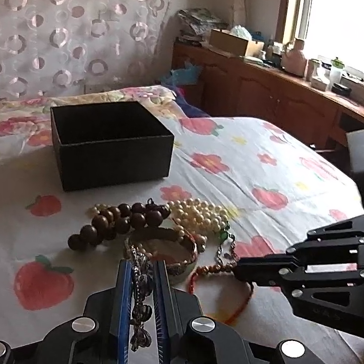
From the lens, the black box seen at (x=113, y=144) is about 29 cm away.
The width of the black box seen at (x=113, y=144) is 13 cm.
